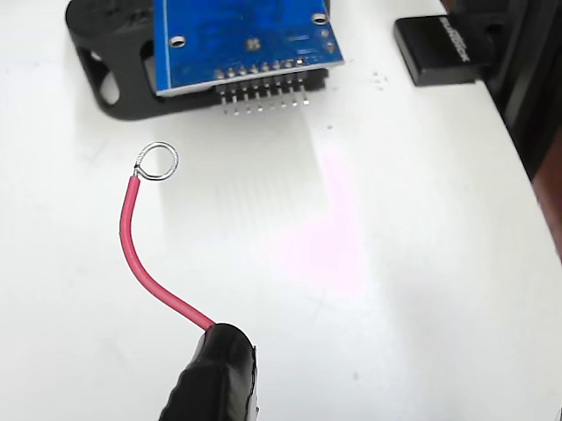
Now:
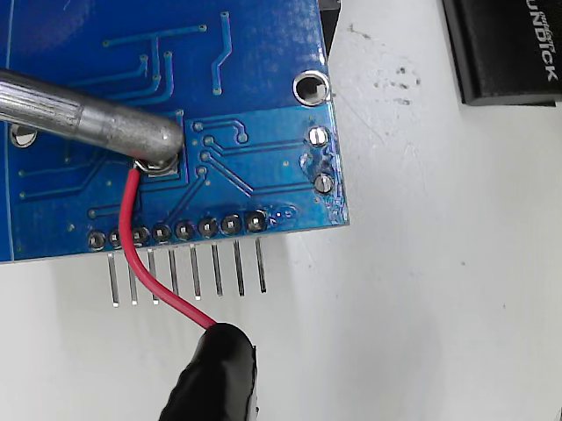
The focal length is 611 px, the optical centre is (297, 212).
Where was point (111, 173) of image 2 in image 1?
[227, 51]
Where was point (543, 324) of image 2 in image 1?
[496, 199]
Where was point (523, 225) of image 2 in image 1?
[466, 144]
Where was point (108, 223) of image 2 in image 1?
[226, 68]
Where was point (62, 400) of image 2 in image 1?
[160, 272]
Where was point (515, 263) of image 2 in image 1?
[465, 164]
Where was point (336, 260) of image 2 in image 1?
[348, 168]
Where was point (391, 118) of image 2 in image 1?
[372, 96]
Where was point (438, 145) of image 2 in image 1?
[402, 107]
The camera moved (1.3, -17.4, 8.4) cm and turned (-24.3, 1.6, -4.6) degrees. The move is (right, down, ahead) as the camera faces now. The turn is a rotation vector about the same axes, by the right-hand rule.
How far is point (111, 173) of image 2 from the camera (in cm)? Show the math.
In image 1: (227, 51)
Lens distortion: too large to triangulate
Estimated depth ≈ 13.2 cm
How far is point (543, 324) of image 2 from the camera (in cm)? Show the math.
In image 1: (496, 199)
Lens distortion: too large to triangulate
Estimated depth ≈ 21.0 cm
